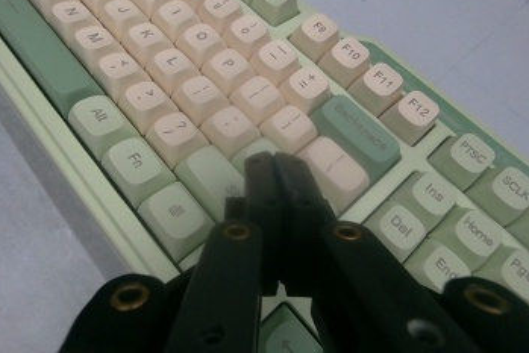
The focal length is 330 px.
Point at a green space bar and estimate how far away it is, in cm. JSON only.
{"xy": [67, 84], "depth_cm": 12.4}
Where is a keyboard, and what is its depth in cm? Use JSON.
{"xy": [164, 82], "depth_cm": 13.4}
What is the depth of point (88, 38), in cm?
13.5
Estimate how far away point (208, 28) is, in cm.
14.7
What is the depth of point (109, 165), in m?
0.114
